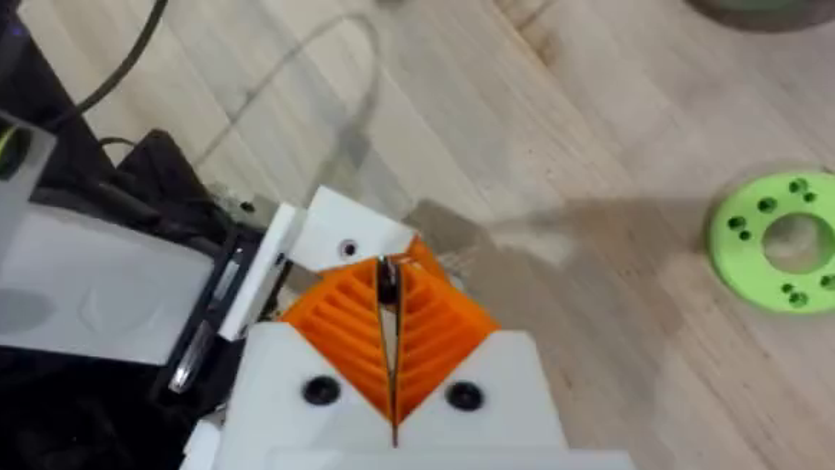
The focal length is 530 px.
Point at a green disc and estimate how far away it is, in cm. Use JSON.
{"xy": [795, 193], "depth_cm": 31.9}
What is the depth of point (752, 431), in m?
0.352
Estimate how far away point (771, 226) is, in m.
0.337
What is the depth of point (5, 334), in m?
0.201
